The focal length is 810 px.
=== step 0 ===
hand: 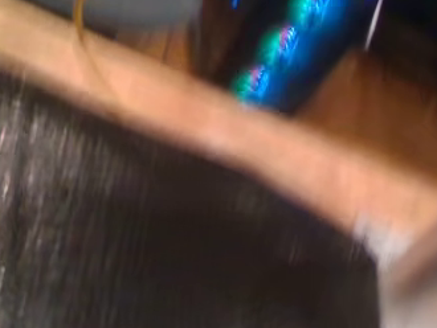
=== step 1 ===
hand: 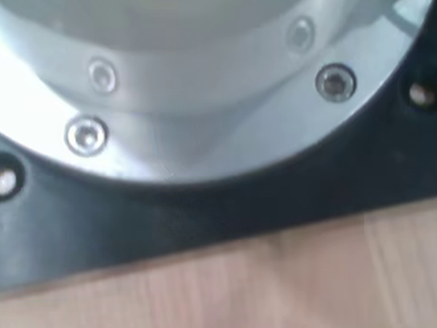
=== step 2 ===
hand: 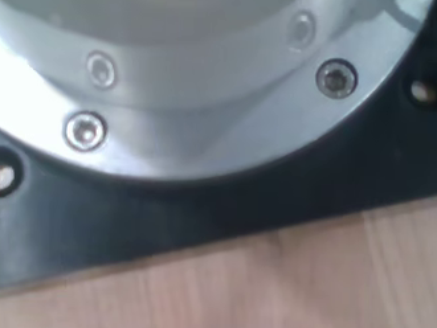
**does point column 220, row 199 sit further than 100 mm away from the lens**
yes

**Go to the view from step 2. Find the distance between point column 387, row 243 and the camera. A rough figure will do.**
177 mm, roughly.

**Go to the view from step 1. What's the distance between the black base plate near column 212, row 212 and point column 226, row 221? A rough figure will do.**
Straight line: 4 mm.

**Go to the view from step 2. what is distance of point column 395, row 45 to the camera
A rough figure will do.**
Roughly 170 mm.

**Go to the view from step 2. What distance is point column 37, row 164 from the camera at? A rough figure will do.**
Around 177 mm.

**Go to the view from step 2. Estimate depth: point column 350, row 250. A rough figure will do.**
It's 177 mm away.

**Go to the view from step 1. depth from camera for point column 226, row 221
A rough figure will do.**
Approximately 175 mm.

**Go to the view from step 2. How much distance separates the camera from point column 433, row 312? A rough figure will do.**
Approximately 173 mm.

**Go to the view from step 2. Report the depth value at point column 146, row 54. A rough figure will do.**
It's roughly 144 mm from the lens.

